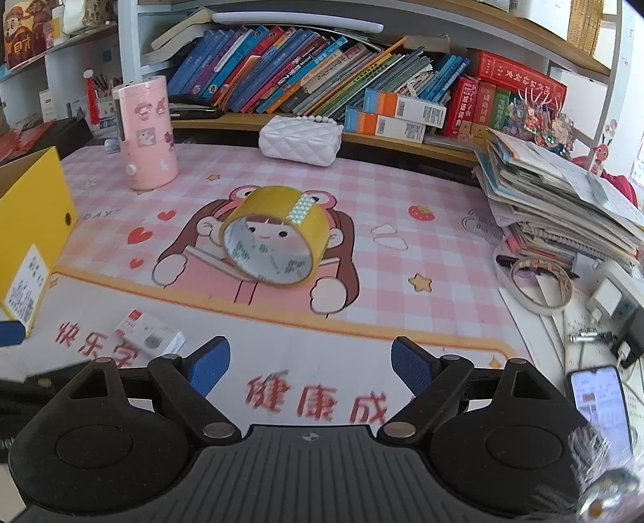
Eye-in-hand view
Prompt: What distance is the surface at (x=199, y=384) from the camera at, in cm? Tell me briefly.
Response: I'd estimate 9.6 cm.

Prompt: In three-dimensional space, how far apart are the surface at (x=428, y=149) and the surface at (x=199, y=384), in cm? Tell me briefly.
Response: Estimated: 51.7 cm.

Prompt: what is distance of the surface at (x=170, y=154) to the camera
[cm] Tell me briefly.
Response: That's 39.1 cm.

